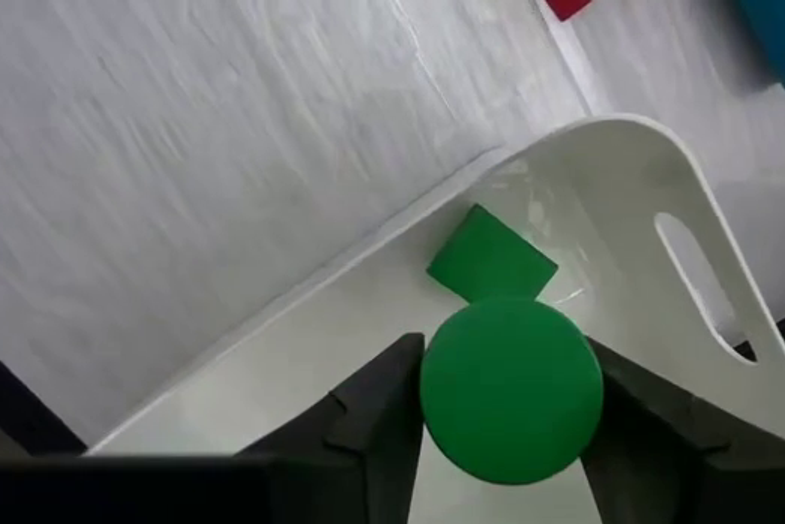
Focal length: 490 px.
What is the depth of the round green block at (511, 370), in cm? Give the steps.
True span ≈ 2.9 cm
Endpoints: (511, 299), (511, 484)
Span in pixels = 484 − 299 = 185 px
Distance = focal length × true span ÷ span in pixels = 490 × 2.9 ÷ 185 = 7.7 cm
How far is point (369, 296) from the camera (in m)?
0.19
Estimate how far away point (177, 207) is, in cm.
17.8
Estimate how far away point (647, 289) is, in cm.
19.4
